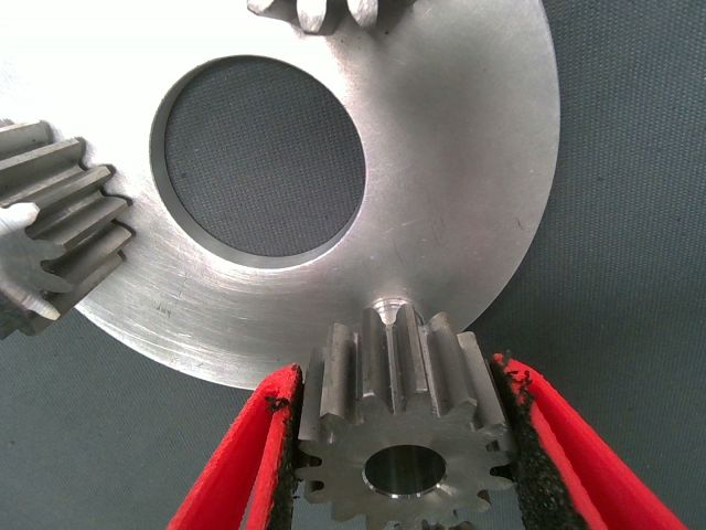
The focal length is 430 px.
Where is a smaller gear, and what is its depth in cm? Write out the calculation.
Location: (403, 425)
Edge pixels: (302, 414), (504, 414)
Apparent size = 504 - 302 = 202 px
True size: about 3.6 cm
Depth = focal length * true size / apparent size = 430 * 3.6 / 202 = 7.7 cm
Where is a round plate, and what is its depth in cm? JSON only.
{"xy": [464, 166], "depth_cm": 9.7}
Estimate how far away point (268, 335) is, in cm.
12.1
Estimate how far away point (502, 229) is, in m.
0.10
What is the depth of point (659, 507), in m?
0.06
